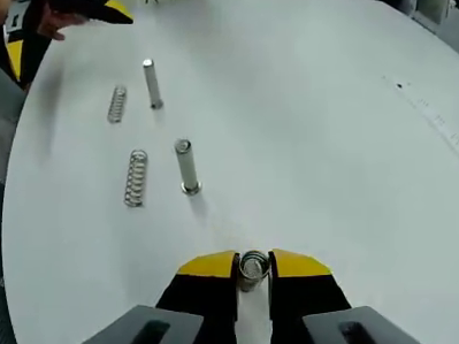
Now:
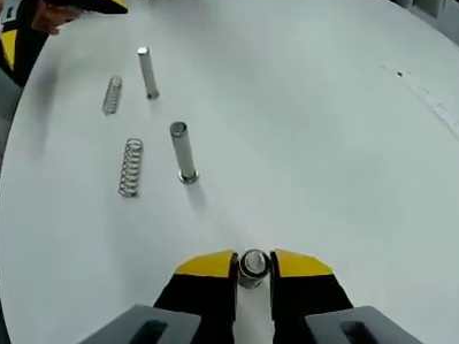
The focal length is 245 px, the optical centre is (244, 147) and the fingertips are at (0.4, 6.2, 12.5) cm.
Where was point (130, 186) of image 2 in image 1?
[135, 196]
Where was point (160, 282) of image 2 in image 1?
[162, 283]
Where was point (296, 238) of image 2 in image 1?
[296, 242]
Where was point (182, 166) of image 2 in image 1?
[185, 178]
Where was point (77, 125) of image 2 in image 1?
[82, 132]
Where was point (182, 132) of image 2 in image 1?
[186, 150]
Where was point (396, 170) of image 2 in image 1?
[392, 184]
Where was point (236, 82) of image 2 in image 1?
[239, 92]
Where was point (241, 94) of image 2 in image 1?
[243, 105]
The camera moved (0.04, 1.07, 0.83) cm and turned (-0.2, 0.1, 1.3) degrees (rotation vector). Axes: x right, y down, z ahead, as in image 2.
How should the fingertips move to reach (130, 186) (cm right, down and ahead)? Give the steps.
Match in image 1: (135, 196)
Lens distortion: too large to triangulate
Depth by eye ≈ 18.5 cm
Right of the camera ≈ -9.4 cm
Down from the camera ≈ 3.2 cm
Offset = (right, down, depth) − fingertips = (-9.4, 3.2, 18.5) − (0.4, 6.2, 12.5) = (-9.8, -3.0, 6.0) cm
If I closed now, would that point be between the fingertips? no
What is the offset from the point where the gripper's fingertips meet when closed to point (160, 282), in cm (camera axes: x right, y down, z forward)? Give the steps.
Match in image 1: (162, 283)
Lens distortion: too large to triangulate
Depth by eye ≈ 14.1 cm
Right of the camera ≈ -5.7 cm
Down from the camera ≈ 9.2 cm
Offset = (right, down, depth) − fingertips = (-5.7, 9.2, 14.1) − (0.4, 6.2, 12.5) = (-6.1, 3.0, 1.6) cm
If I closed now, would that point be between the fingertips? no
